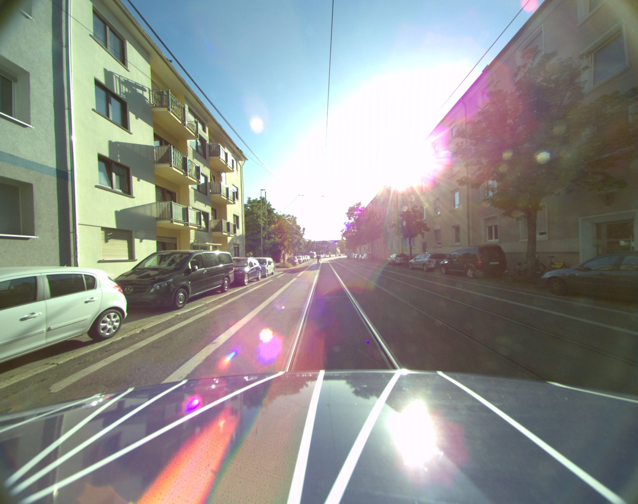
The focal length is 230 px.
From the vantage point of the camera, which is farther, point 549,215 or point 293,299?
point 549,215

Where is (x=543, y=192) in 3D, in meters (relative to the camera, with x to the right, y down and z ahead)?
(9.20, -2.42, 9.24)

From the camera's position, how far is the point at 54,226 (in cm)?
701

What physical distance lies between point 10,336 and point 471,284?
583 inches

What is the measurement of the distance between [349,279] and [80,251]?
39.9ft

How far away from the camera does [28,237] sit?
644 centimetres

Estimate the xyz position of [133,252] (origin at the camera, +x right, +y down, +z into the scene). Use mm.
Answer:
(-8042, 44, 10042)

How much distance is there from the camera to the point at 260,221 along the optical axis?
30.3 metres

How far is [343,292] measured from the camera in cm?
1031

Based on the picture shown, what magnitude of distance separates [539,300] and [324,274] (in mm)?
13165

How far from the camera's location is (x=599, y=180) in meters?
7.79

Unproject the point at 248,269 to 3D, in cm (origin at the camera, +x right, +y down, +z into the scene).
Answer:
(-404, 100, 1326)

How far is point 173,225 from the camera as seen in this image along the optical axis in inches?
459

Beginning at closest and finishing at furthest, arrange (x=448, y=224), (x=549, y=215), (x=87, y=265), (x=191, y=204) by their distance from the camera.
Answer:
(x=87, y=265), (x=549, y=215), (x=191, y=204), (x=448, y=224)

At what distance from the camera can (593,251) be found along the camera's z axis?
990 cm

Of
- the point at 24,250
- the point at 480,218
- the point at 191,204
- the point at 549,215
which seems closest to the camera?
the point at 24,250

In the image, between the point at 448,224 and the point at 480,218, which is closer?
the point at 480,218

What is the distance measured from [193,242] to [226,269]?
19.1 feet

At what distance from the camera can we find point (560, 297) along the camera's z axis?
24.7ft

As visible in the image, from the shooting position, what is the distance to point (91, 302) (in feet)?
14.2

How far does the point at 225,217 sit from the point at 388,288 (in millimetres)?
15117

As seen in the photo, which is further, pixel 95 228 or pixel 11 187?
pixel 95 228

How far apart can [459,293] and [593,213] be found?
7.19 meters
